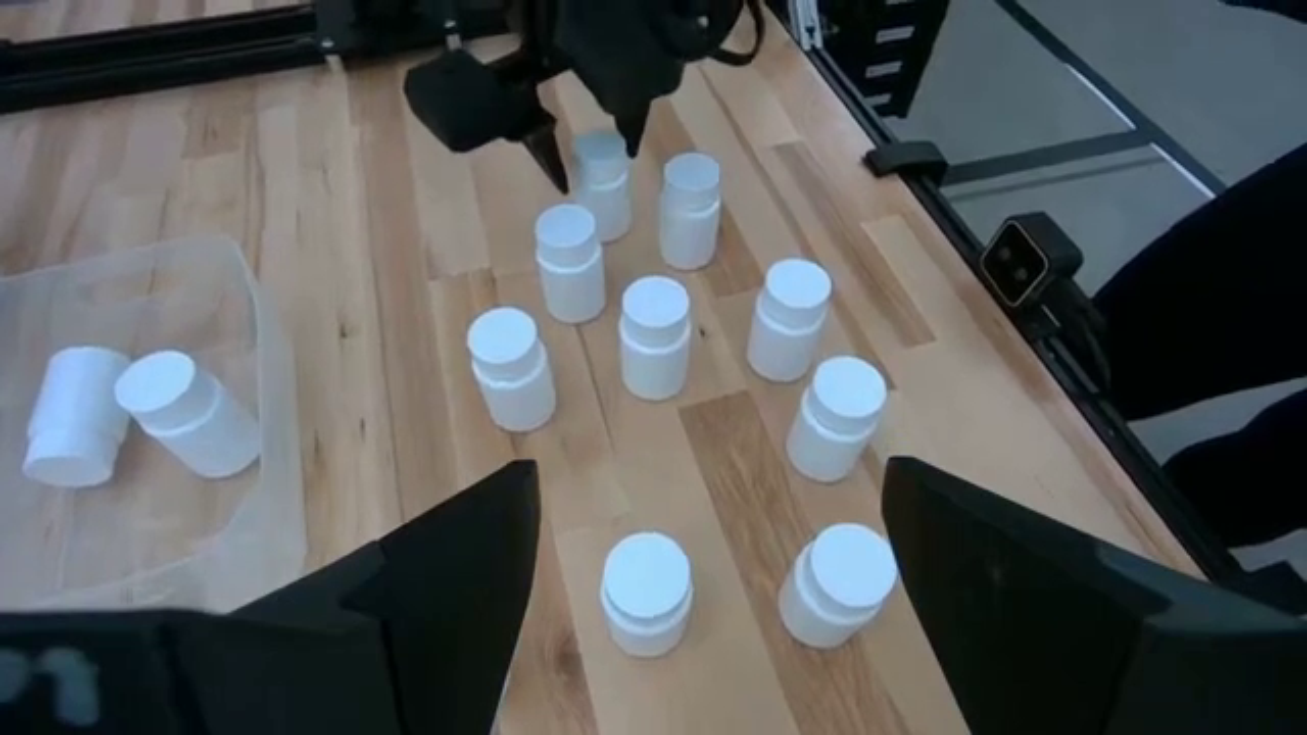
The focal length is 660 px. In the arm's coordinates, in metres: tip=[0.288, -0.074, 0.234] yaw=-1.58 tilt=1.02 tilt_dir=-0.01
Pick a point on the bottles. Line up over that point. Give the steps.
Bottles: pixel (654, 335)
Where the gripper would land: below the image
Gap right in the image ≈ -0.012 m
Gap up in the image ≈ 0.180 m
Image right, in the arm's axes = (cos(yaw), sin(yaw)) = (cos(-1.58), sin(-1.58)) = (-0.009, -1.000)
Image up, in the arm's axes = (-sin(yaw), cos(yaw)) = (1.000, -0.009)
Move = gap right * image right + gap up * image up = -0.012 * (-0.009, -1.000) + 0.180 * (1.000, -0.009) = (0.180, 0.010) m
New position = tip + move = (0.288, -0.074) + (0.180, 0.010) = (0.468, -0.064) m
Length of the move = sqrt(0.180^2 + 0.010^2) = 0.180 m
Lined up to begin with (within 0.02 m)? 0.180 >= 0.02, so no
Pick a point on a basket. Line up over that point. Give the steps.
Basket: pixel (225, 307)
Where the gripper would land: below the image
Gap right in the image ≈ -0.298 m
Gap up in the image ≈ 0.253 m
Image right, in the arm's axes = (cos(yaw), sin(yaw)) = (cos(-1.58), sin(-1.58)) = (-0.009, -1.000)
Image up, in the arm's axes = (-sin(yaw), cos(yaw)) = (1.000, -0.009)
Move = gap right * image right + gap up * image up = -0.298 * (-0.009, -1.000) + 0.253 * (1.000, -0.009) = (0.256, 0.296) m
New position = tip + move = (0.288, -0.074) + (0.256, 0.296) = (0.544, 0.222) m
Length of the move = sqrt(0.256^2 + 0.296^2) = 0.391 m
Lined up to begin with (within 0.02 m)? 0.391 >= 0.02, so no
